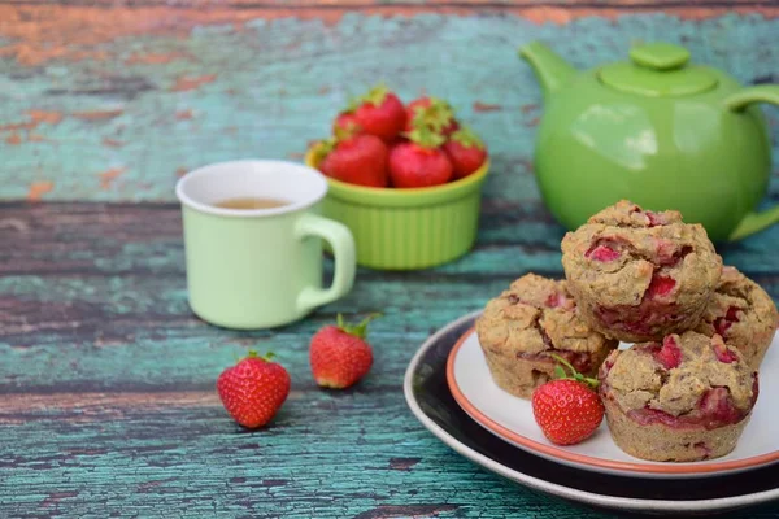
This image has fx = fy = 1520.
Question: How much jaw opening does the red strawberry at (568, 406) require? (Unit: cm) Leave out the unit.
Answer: 3.1

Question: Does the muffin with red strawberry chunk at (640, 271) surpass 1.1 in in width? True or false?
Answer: true

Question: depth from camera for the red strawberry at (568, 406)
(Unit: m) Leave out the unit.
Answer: 0.660

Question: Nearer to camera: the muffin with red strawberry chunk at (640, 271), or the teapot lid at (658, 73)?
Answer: muffin with red strawberry chunk

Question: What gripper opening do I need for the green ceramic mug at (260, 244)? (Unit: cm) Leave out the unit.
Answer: 9.2

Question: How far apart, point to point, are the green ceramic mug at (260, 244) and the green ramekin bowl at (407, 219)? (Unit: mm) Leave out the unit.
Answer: 119

